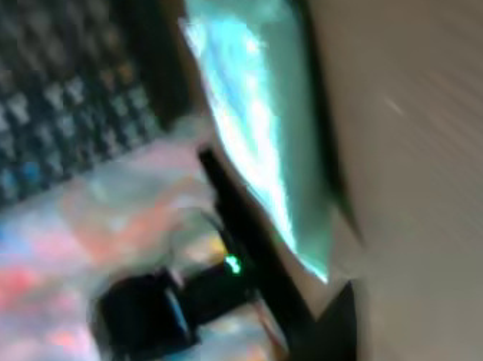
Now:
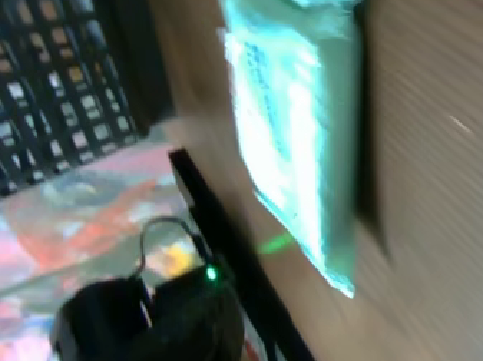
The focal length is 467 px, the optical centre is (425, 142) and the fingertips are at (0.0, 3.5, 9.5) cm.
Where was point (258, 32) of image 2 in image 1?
[208, 20]
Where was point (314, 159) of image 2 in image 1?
[272, 146]
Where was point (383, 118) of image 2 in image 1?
[335, 100]
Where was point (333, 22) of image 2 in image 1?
[269, 4]
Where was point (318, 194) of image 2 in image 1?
[281, 181]
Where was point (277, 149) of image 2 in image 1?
[246, 138]
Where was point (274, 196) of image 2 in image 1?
[257, 186]
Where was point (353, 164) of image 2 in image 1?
[314, 148]
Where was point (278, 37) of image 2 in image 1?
[225, 25]
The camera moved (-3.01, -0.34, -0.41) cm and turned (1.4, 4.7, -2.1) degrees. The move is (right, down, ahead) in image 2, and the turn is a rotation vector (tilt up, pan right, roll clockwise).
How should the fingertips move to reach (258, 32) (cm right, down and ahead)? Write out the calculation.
In image 1: (208, 20)
Lens distortion: small
Without the rotation = (208, 20) rotated by (-1.4, -4.7, 2.1) degrees = (166, 18)
Disparity in x = 166 - 258 = -92 px
Pixels from centre = 166 - 425 = -259 px
Depth = (focal length * move right - pixels from centre * move ahead) / disparity = (467 * (-3.01) - (-259) * (-0.41)) / (-92) = (-1405.67 - 106.19) / (-92) = -1511.86 / (-92) = 16.4 cm
Right of the camera = (x - centre x) * depth / focal length = (258 - 425) * 16.4 / 467 = -5.9 cm
Down from the camera = (y - centre y) * depth / focal length = (32 - 142) * 16.4 / 467 = -3.9 cm
Offset = (right, down, depth) - fingertips = (-5.9, -3.9, 16.4) - (0.0, 3.5, 9.5) = (-5.9, -7.4, 6.9) cm
Is that point where the fingertips would close? no
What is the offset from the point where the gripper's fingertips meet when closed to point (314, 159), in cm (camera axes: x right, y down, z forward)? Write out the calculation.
In image 1: (272, 146)
Lens distortion: small
Without the rotation = (272, 146) rotated by (-1.4, -4.7, 2.1) degrees = (228, 151)
Disparity in x = 228 - 314 = -86 px
Pixels from centre = 228 - 425 = -197 px
Depth = (focal length * move right - pixels from centre * move ahead) / disparity = (467 * (-3.01) - (-197) * (-0.41)) / (-86) = (-1405.67 - 80.77) / (-86) = -1486.44 / (-86) = 17.3 cm
Right of the camera = (x - centre x) * depth / focal length = (314 - 425) * 17.3 / 467 = -4.1 cm
Down from the camera = (y - centre y) * depth / focal length = (159 - 142) * 17.3 / 467 = 0.6 cm
Offset = (right, down, depth) - fingertips = (-4.1, 0.6, 17.3) - (0.0, 3.5, 9.5) = (-4.1, -2.9, 7.8) cm
Is that point where the fingertips would close? no
